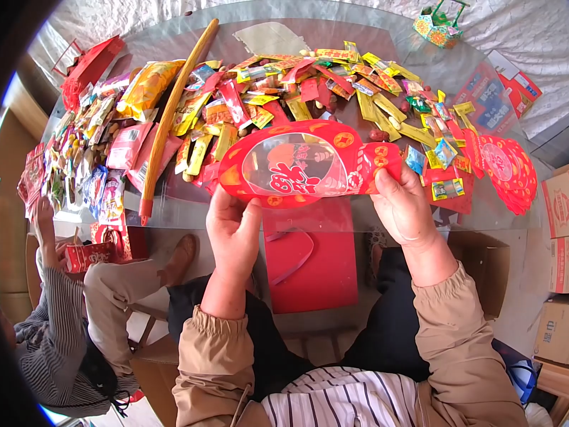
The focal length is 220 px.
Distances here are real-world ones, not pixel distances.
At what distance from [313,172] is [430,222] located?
0.175 metres

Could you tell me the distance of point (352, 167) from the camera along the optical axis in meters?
0.209

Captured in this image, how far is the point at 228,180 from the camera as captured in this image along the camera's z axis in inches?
8.91

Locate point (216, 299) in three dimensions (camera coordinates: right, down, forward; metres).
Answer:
(-0.096, 0.116, 0.275)

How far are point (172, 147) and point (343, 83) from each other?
37.4 cm

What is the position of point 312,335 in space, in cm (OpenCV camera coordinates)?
(9.6, 48.2, 77.1)

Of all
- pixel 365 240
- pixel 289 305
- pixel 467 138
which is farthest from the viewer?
pixel 365 240

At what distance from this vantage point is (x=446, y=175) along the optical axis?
0.368 metres

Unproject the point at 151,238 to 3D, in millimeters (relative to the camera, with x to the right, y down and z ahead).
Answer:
(-611, 107, 864)

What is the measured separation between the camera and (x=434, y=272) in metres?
0.227

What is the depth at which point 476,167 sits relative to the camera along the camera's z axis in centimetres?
36.4

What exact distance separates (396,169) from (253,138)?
14.7 centimetres

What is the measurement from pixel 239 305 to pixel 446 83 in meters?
1.343

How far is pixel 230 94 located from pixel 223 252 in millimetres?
297

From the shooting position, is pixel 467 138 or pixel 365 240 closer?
pixel 467 138

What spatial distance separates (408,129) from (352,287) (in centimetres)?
42.3

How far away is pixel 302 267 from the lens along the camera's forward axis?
1.847 feet

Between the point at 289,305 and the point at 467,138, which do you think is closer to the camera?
the point at 467,138

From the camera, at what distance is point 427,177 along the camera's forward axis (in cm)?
36.7

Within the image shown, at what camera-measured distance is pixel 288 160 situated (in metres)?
0.244

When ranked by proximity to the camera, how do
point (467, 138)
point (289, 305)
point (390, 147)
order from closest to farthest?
1. point (390, 147)
2. point (467, 138)
3. point (289, 305)

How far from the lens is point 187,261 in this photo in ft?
2.655

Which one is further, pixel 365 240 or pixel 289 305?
pixel 365 240
